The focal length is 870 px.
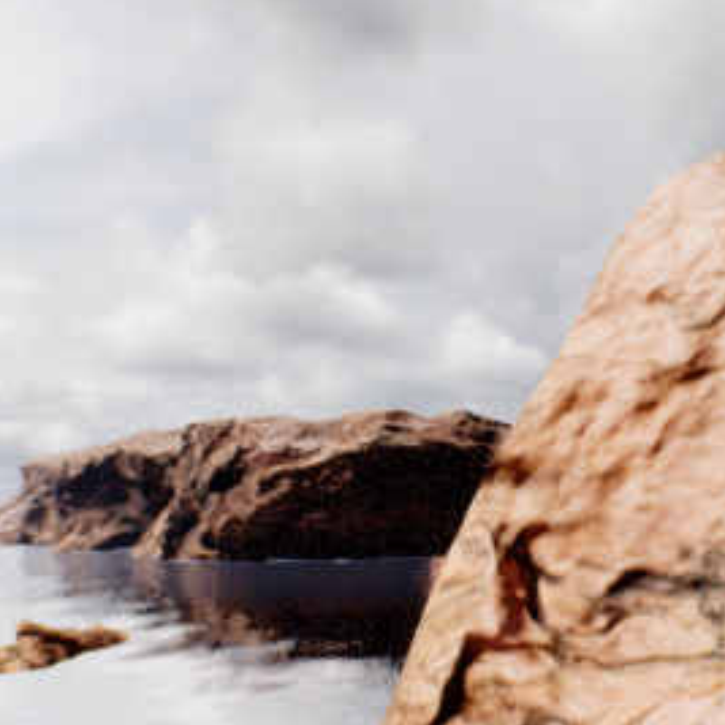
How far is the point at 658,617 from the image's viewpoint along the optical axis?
3540cm

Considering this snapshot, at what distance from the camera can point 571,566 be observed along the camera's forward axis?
3851 cm

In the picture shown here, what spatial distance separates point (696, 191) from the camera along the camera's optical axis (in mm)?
45686

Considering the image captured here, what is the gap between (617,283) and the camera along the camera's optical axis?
148 feet

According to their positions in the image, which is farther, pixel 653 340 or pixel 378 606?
pixel 378 606

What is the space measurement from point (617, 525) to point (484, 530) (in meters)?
6.17

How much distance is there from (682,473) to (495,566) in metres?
9.40

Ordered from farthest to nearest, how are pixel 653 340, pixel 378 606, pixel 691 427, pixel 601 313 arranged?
1. pixel 378 606
2. pixel 601 313
3. pixel 653 340
4. pixel 691 427

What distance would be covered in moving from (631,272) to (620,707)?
935 inches

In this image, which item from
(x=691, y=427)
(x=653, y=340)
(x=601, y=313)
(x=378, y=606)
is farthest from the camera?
(x=378, y=606)

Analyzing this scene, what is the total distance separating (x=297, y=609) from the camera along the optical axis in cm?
6485

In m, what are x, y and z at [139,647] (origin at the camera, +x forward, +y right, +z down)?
(55.18, -13.01, 17.42)

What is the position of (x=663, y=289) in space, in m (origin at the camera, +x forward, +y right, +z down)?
(43.21, 15.77, -3.76)

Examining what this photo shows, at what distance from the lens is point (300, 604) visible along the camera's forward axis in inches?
2635

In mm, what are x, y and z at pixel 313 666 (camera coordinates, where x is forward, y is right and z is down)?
(47385, -2290, 16440)

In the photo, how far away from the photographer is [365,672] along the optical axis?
45.5 m

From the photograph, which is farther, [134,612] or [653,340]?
[134,612]

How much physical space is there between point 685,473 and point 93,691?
102ft

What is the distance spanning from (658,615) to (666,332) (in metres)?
14.1

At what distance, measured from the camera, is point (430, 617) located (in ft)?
122

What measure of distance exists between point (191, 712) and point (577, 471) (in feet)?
68.0

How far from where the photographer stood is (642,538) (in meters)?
37.5

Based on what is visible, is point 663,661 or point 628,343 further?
point 628,343
